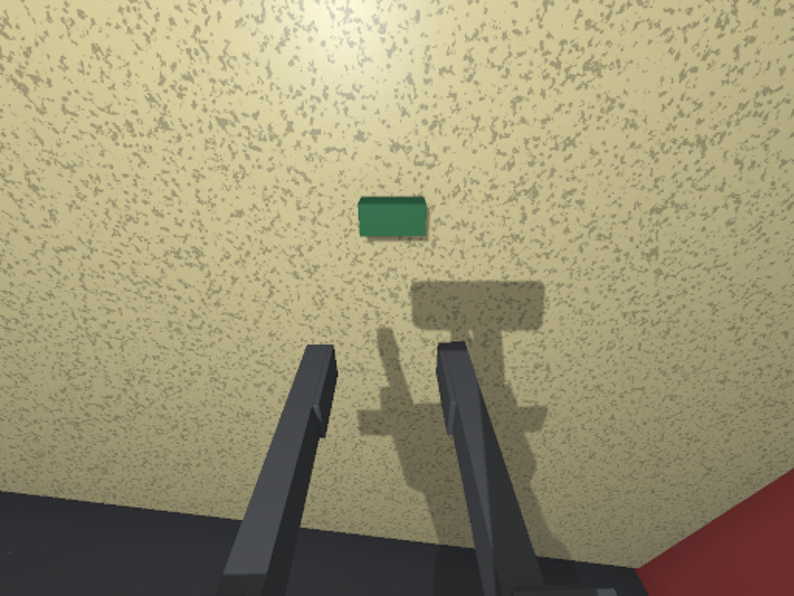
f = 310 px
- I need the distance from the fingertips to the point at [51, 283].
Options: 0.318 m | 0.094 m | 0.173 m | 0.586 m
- 0.318 m
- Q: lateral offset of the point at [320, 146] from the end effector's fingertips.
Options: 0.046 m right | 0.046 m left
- 0.046 m left
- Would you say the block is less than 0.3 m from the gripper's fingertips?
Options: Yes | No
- Yes
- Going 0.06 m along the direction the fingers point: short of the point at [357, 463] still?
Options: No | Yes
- Yes
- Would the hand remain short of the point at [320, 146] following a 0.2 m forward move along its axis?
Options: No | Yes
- No
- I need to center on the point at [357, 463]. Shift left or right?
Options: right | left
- left
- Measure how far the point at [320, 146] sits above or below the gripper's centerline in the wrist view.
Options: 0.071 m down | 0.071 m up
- 0.071 m up
